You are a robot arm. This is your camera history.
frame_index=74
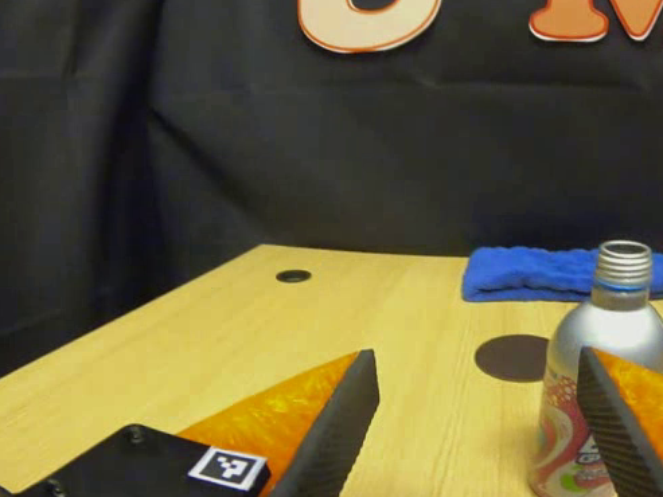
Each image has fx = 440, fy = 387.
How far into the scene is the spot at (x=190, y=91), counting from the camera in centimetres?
76.0 centimeters
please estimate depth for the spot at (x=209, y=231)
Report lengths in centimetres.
85.4 centimeters
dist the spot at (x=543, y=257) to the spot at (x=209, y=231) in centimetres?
62.5 centimeters
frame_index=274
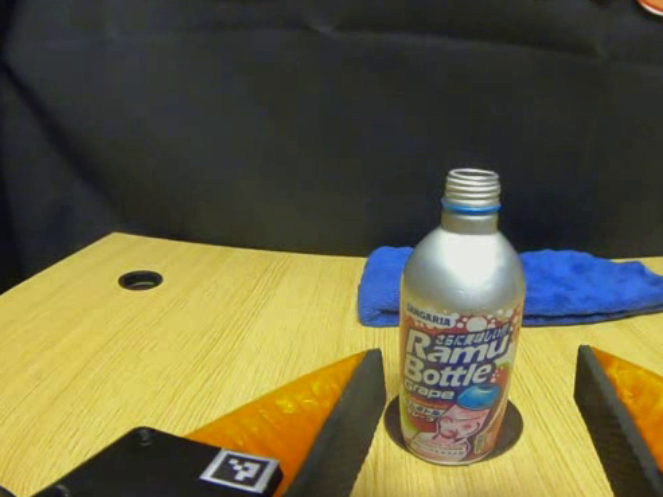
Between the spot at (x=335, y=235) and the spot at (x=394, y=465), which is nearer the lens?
the spot at (x=394, y=465)
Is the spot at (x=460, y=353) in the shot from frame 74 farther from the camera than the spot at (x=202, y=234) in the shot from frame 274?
nope
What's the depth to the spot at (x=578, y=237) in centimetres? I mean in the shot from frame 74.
57.3 centimeters
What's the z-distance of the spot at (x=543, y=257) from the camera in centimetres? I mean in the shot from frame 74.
51.7 centimeters
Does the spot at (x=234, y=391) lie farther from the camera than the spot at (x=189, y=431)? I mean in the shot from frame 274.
yep
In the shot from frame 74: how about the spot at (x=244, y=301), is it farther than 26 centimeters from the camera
yep
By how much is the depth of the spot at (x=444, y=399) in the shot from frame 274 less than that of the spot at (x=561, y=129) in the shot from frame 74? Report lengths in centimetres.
32.0 centimeters
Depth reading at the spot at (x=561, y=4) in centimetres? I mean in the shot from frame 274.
34.5 centimeters
